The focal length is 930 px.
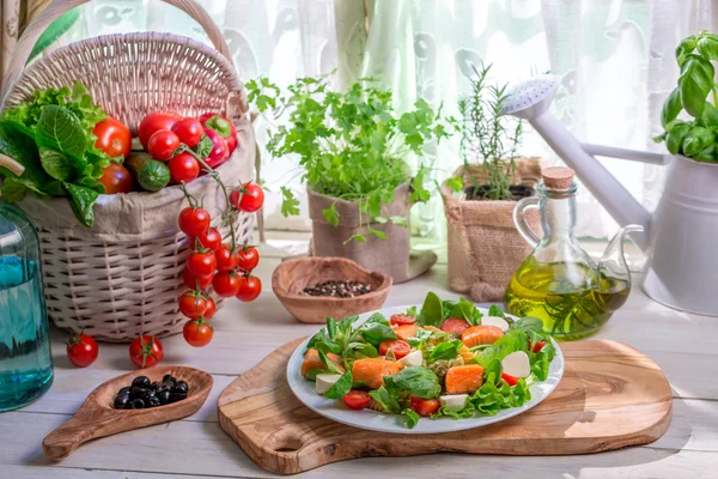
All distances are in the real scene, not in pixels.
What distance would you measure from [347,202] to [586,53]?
0.52 m

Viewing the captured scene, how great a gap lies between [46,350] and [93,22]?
0.81 meters

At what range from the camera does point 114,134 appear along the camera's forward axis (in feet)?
4.49

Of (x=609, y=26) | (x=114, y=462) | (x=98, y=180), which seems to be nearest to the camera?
(x=114, y=462)

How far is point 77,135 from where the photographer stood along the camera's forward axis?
48.4 inches

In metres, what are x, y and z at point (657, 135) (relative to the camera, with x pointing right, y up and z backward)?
(0.52, 0.18, -1.60)

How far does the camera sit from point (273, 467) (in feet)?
3.54

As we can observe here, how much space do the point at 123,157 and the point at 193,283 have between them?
8.4 inches

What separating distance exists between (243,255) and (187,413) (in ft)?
0.90

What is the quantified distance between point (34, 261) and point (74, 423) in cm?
23

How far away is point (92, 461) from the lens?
1116 mm

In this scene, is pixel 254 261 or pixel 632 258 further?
pixel 632 258

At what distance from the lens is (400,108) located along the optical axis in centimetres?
173

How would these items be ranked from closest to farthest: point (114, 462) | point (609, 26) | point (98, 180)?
point (114, 462) < point (98, 180) < point (609, 26)

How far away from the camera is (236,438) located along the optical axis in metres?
1.14

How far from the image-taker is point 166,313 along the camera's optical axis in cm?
139

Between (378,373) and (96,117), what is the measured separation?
58 centimetres

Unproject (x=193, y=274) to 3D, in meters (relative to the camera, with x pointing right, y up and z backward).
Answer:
(-0.24, -0.05, -1.33)

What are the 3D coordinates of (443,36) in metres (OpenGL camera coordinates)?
(0.15, 0.37, -1.68)

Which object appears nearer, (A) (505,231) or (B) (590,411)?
(B) (590,411)

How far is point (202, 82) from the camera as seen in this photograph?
4.97 ft

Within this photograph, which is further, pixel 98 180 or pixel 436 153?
pixel 436 153

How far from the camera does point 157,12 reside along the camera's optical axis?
1781mm
